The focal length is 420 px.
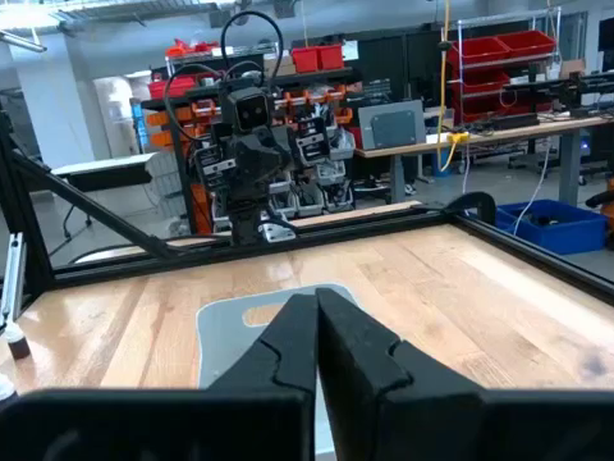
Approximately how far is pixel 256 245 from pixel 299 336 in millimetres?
646

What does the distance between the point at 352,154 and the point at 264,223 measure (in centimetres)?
159.6

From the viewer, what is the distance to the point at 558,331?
420 mm

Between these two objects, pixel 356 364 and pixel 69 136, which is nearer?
pixel 356 364

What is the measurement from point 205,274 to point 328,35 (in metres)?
4.112

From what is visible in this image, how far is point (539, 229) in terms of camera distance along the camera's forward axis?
7.923 feet

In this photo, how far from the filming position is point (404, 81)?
157.10 inches

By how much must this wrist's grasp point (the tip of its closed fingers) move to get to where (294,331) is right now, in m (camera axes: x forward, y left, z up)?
(-0.031, 0.004, 0.000)

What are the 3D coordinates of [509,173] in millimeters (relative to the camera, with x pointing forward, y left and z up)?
(4016, -1881, 530)

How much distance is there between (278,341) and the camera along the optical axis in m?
0.074

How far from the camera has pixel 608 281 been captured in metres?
0.475

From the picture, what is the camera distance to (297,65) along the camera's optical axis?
2.120 metres

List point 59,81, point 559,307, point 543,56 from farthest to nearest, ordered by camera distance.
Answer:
point 59,81 > point 543,56 > point 559,307

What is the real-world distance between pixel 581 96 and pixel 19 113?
17.166 feet

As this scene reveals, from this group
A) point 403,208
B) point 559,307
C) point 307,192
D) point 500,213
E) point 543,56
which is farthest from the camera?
point 543,56

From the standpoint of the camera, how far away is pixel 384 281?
22.42 inches

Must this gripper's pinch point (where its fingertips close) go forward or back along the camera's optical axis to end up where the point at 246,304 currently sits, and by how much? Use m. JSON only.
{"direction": "forward", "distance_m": 0.270}

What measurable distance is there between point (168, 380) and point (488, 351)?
310mm

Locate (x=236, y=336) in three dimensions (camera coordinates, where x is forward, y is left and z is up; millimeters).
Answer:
(383, 67, -99)

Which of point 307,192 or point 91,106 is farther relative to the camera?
point 91,106

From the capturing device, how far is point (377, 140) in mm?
2261

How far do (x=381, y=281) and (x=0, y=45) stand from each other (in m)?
5.133

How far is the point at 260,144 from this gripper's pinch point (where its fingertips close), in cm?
42.1

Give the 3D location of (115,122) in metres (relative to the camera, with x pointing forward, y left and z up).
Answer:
(4.439, 2.120, 1.198)

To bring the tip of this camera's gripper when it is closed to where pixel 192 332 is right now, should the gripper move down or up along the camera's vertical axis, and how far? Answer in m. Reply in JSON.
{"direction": "down", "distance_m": 0.104}

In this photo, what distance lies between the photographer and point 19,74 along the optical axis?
4107 millimetres

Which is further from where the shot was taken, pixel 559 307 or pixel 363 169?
pixel 363 169
